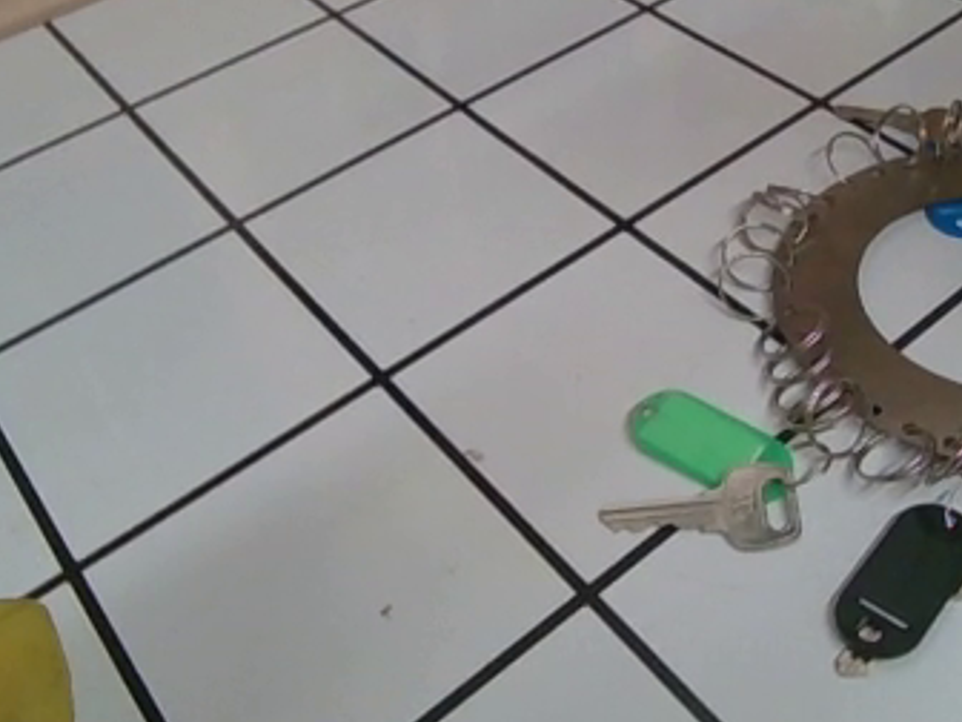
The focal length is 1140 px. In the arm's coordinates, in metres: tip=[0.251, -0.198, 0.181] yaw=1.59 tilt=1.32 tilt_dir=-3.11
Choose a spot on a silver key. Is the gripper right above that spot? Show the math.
Silver key: at (737, 511)
Spot straight below the gripper: below the picture
Error right in the picture ≈ 0.021 m
Error up in the picture ≈ 0.135 m
Picture right, in the arm's axes = (cos(yaw), sin(yaw)) = (cos(1.59), sin(1.59)) = (-0.019, 1.000)
Picture up, in the arm's axes = (-sin(yaw), cos(yaw)) = (-1.000, -0.019)
Move = error right × picture right + error up × picture up = 0.021 × (-0.019, 1.000) + 0.135 × (-1.000, -0.019) = (-0.135, 0.018) m
Target = tip + move = (0.251, -0.198) + (-0.135, 0.018) = (0.116, -0.180) m
Distance to move = √((-0.135)² + 0.018²) = 0.136 m
Lined up (within 0.02 m)? 0.136 ≥ 0.02, so no
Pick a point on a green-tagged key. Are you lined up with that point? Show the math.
Green-tagged key: at (700, 439)
Spot straight below the gripper: below the picture
Error right in the picture ≈ 0.012 m
Error up in the picture ≈ 0.158 m
Picture right, in the arm's axes = (cos(yaw), sin(yaw)) = (cos(1.59), sin(1.59)) = (-0.019, 1.000)
Picture up, in the arm's axes = (-sin(yaw), cos(yaw)) = (-1.000, -0.019)
Move = error right × picture right + error up × picture up = 0.012 × (-0.019, 1.000) + 0.158 × (-1.000, -0.019) = (-0.158, 0.009) m
Target = tip + move = (0.251, -0.198) + (-0.158, 0.009) = (0.093, -0.189) m
Distance to move = √((-0.158)² + 0.009²) = 0.158 m
Lined up (within 0.02 m)? 0.158 ≥ 0.02, so no
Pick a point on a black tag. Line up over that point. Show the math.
Black tag: at (920, 560)
Spot straight below the gripper: below the picture
Error right in the picture ≈ 0.065 m
Error up in the picture ≈ 0.116 m
Picture right, in the arm's axes = (cos(yaw), sin(yaw)) = (cos(1.59), sin(1.59)) = (-0.019, 1.000)
Picture up, in the arm's axes = (-sin(yaw), cos(yaw)) = (-1.000, -0.019)
Move = error right × picture right + error up × picture up = 0.065 × (-0.019, 1.000) + 0.116 × (-1.000, -0.019) = (-0.117, 0.063) m
Target = tip + move = (0.251, -0.198) + (-0.117, 0.063) = (0.134, -0.135) m
Distance to move = √((-0.117)² + 0.063²) = 0.133 m
Already lined up (within 0.02 m)? 0.133 ≥ 0.02, so no
